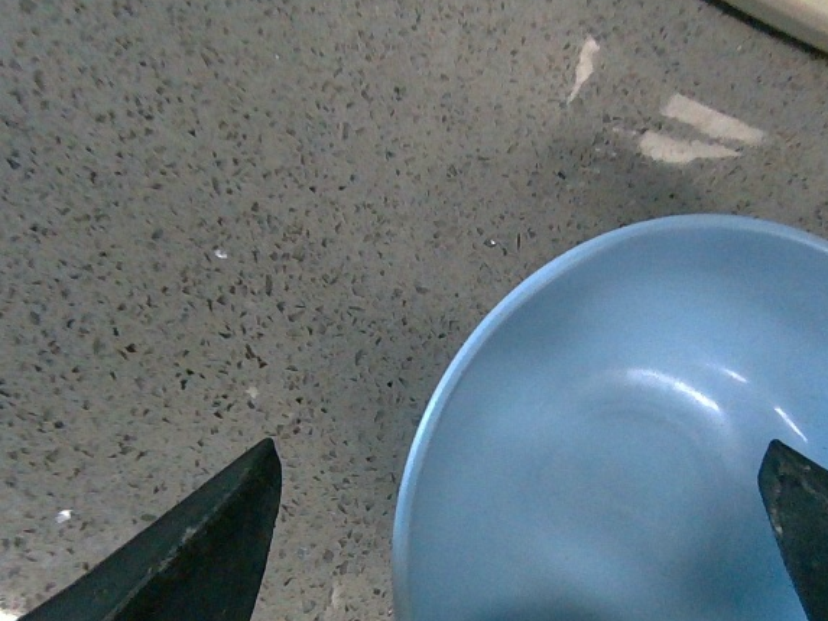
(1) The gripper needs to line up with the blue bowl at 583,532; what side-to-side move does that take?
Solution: 0.9 in right, more or less.
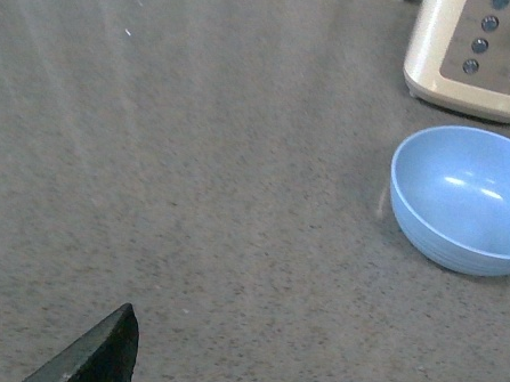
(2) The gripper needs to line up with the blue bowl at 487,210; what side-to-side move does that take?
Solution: 6.3 in right, more or less.
